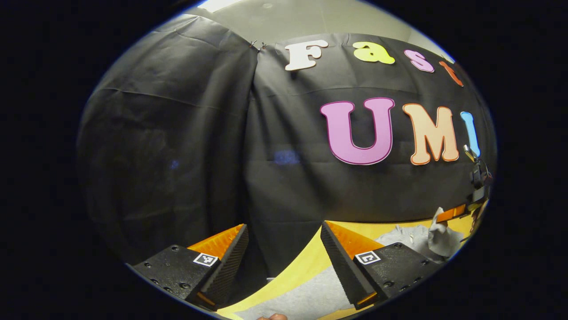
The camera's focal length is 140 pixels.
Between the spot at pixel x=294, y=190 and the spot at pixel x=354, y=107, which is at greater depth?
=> the spot at pixel x=294, y=190
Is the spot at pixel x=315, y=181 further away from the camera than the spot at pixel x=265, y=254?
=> no
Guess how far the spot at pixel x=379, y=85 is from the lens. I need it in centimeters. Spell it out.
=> forty-five centimetres
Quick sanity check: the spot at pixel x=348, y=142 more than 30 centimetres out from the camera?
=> yes
